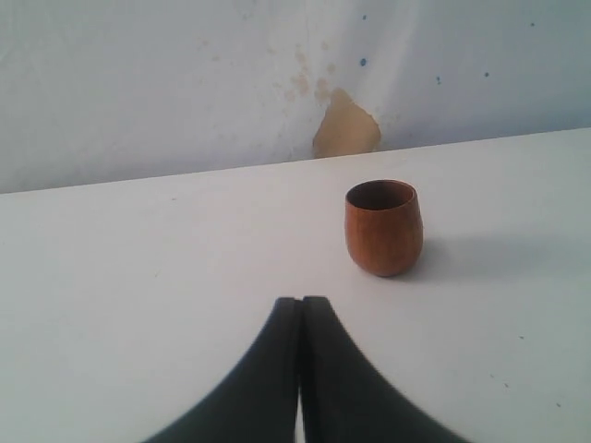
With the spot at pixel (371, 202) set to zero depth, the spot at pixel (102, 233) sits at 148 millimeters.
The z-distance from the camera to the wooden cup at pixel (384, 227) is 407 millimeters.
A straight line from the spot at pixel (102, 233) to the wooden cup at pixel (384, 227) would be 387 millimeters long.
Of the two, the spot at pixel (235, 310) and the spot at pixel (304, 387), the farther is the spot at pixel (235, 310).
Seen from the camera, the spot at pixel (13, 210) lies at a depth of 719 millimeters.
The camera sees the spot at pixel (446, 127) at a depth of 736 millimeters.
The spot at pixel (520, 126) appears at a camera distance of 734 millimeters.
